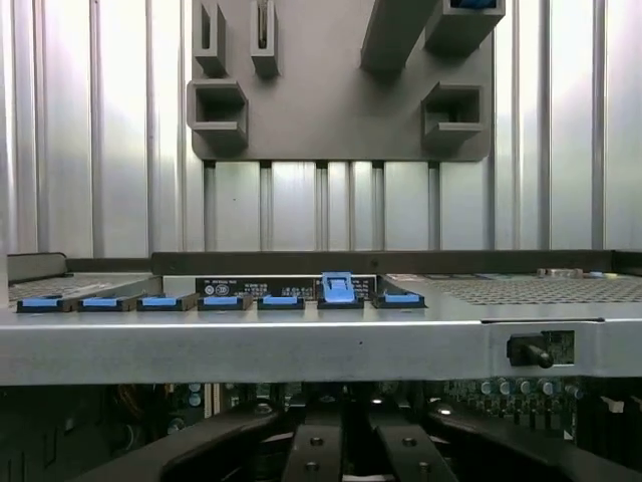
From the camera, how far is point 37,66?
0.903 feet

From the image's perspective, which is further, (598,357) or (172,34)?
(172,34)

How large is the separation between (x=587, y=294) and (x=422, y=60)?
191 mm

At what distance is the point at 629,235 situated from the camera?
280mm

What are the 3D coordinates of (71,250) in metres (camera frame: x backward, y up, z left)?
(-0.275, -0.003, 0.175)

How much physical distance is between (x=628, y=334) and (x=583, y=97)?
237 millimetres

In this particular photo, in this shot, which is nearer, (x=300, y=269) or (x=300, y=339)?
(x=300, y=339)

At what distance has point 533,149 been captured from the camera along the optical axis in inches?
11.06

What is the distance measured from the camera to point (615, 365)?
0.112 metres

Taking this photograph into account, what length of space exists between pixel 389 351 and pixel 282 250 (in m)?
0.175

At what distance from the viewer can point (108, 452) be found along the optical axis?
0.671ft

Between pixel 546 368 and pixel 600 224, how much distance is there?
0.233m

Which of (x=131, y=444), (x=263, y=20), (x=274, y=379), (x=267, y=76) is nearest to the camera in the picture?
(x=274, y=379)

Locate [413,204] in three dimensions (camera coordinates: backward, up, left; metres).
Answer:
(-0.281, 0.029, -0.067)

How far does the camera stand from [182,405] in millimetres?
259

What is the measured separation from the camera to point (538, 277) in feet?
0.787

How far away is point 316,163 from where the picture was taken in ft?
0.918

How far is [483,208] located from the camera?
0.921 feet

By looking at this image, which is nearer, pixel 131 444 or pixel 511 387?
pixel 131 444

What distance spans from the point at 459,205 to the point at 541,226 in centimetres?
6.1

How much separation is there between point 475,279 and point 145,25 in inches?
11.08

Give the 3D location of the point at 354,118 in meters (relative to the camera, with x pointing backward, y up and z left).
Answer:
(-0.274, 0.088, -0.024)

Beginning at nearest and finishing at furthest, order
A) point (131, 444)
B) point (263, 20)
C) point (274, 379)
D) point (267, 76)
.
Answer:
point (274, 379), point (131, 444), point (263, 20), point (267, 76)
